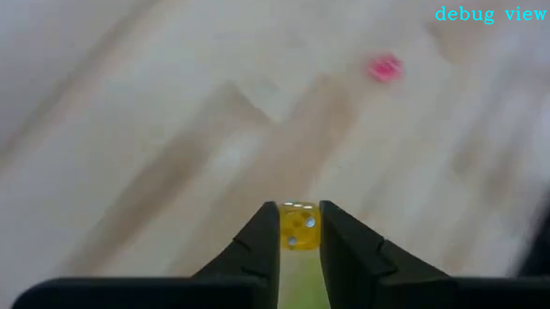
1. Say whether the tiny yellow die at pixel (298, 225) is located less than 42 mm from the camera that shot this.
no
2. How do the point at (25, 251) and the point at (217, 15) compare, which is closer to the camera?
That would be the point at (25, 251).
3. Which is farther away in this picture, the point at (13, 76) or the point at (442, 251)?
That's the point at (442, 251).
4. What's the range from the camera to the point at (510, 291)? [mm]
The depth is 35 mm.
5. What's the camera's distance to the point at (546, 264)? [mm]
About 298 mm from the camera.
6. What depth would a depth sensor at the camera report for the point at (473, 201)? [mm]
Looks like 264 mm.
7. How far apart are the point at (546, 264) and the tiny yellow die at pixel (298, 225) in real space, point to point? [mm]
Around 339 mm, point to point.
